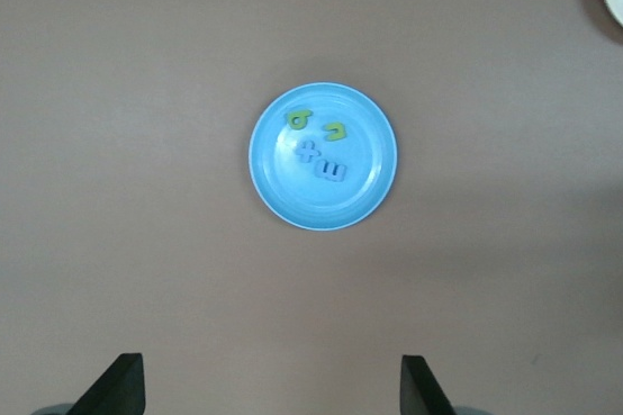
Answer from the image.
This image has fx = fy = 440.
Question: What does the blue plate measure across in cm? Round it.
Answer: 20

